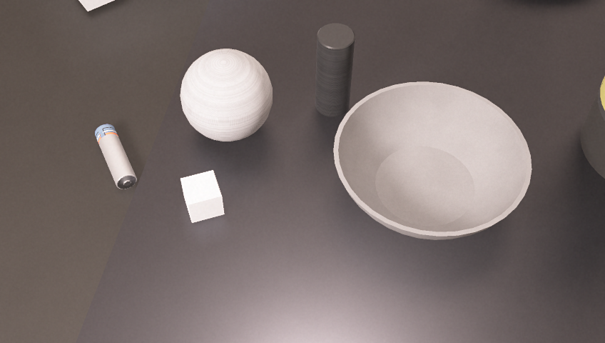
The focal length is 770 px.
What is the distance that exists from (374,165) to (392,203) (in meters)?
0.03

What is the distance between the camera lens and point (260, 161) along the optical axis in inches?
21.06

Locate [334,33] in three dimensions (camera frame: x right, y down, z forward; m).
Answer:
(0.022, -0.092, 0.514)

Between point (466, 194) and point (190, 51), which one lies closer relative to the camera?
point (466, 194)

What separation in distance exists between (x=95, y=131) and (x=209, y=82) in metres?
0.10

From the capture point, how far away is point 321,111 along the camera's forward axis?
1.835 feet

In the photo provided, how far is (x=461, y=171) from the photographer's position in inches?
20.69

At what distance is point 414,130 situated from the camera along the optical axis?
53.9cm

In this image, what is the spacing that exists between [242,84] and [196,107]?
1.33 inches

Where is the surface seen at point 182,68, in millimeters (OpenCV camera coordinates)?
(-93, -79, 593)

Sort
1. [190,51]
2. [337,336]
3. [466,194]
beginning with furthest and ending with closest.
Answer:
[190,51] → [466,194] → [337,336]

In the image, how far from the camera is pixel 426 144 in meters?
0.54

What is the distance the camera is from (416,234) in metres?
0.46

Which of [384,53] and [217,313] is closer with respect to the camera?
[217,313]

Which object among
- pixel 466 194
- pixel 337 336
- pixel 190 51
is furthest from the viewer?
pixel 190 51

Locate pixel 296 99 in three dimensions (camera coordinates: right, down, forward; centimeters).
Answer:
(-0.4, -5.3, 57.1)

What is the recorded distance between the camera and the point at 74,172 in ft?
1.75

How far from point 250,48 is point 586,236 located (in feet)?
0.93

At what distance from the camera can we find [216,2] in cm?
63.6

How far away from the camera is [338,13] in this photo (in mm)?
629

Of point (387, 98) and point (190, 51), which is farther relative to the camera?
point (190, 51)

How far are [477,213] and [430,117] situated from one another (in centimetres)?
7.9

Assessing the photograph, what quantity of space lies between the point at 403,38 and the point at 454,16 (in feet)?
0.17
